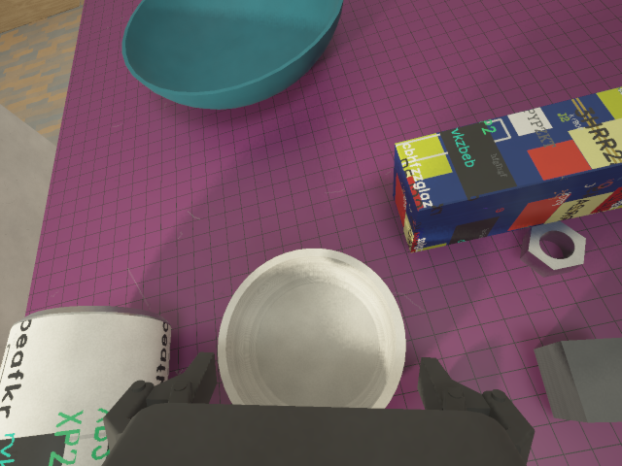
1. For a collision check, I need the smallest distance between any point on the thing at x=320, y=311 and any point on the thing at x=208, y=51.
approximately 117 mm
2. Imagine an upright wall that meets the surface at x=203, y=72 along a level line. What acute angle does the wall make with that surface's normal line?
approximately 6 degrees
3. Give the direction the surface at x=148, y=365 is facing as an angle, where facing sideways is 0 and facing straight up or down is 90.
approximately 10 degrees
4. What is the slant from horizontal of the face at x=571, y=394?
approximately 90 degrees
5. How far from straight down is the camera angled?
approximately 27 degrees
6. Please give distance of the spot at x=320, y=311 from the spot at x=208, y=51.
approximately 269 mm
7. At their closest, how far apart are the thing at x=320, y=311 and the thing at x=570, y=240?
approximately 79 mm
